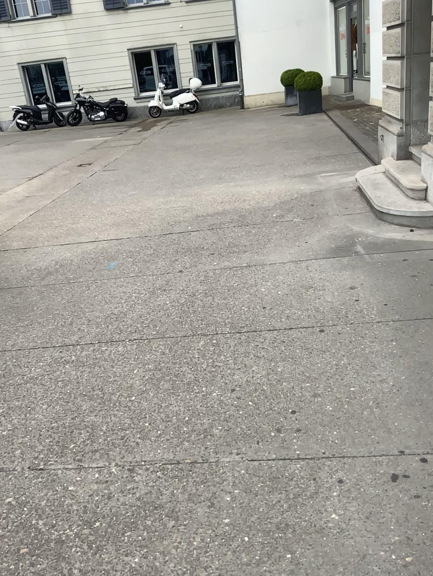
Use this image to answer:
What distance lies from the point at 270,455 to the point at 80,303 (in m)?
2.21

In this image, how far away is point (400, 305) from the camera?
3.24 metres

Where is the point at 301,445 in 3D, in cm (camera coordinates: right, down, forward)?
(36, 67, 225)

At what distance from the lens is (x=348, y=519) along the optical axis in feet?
6.17

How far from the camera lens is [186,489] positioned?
83.0 inches

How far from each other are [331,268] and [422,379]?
147 centimetres

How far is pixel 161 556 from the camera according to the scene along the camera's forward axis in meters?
1.85

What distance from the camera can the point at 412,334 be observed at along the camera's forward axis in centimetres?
292

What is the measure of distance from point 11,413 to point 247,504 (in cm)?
142

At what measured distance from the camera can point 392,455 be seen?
2.12 m

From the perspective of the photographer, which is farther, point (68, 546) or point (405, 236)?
point (405, 236)

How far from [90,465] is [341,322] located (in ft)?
5.40

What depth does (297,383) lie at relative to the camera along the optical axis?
8.72 feet

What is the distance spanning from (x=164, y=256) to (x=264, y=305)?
4.71 ft

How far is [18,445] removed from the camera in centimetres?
251

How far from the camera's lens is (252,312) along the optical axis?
11.3ft

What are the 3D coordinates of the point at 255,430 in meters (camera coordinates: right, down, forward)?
(0.17, 0.64, 2.38)

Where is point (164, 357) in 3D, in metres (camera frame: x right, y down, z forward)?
(-0.31, 0.40, 3.07)

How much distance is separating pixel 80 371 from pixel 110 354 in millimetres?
214

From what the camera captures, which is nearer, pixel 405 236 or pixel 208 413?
pixel 208 413

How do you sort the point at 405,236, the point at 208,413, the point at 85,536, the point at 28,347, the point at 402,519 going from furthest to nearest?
the point at 405,236, the point at 28,347, the point at 208,413, the point at 85,536, the point at 402,519

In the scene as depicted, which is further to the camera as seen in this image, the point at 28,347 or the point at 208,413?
the point at 28,347

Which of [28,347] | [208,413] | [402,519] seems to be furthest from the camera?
[28,347]
